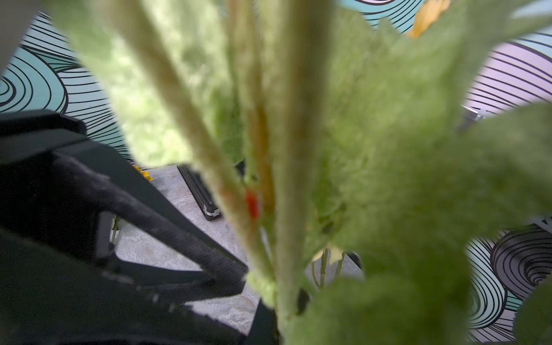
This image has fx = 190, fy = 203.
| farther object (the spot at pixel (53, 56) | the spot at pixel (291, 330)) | the spot at pixel (53, 56) |
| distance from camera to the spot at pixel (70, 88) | 39.3 cm |
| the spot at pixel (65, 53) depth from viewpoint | 36.5 cm |
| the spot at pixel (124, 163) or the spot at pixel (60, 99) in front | the spot at pixel (124, 163) |
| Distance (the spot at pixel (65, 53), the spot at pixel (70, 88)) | 6.1 cm |
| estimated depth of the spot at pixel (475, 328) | 39.2 cm |
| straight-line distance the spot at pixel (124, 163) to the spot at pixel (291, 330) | 8.3 cm |
